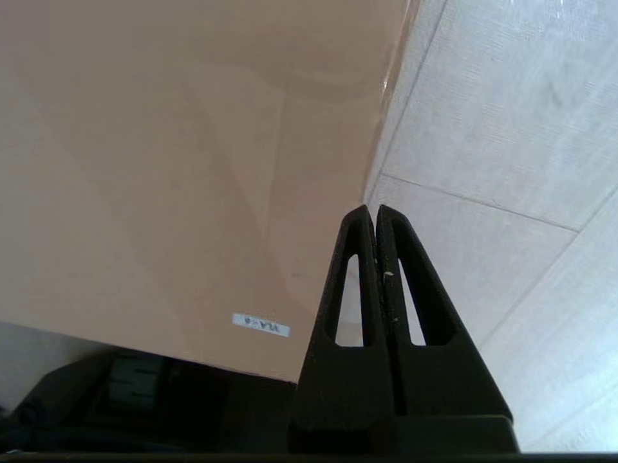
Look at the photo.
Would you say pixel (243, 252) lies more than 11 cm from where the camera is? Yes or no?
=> yes
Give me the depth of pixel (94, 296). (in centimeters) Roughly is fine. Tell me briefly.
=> It's roughly 30 cm from the lens.
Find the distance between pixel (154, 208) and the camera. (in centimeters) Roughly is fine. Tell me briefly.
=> Close to 25 cm.
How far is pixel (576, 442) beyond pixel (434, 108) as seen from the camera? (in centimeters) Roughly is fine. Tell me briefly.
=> Roughly 31 cm farther from the camera.
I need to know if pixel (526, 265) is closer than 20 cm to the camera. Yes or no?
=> no
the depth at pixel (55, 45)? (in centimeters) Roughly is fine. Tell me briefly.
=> Pixel (55, 45) sits about 20 cm away.
